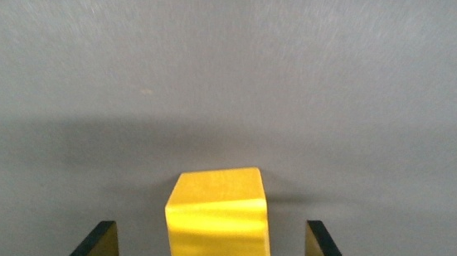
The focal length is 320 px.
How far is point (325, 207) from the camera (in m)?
0.21
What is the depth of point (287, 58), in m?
0.19
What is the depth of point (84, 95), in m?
0.19
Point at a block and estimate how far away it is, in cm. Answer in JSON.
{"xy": [220, 230], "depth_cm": 15.0}
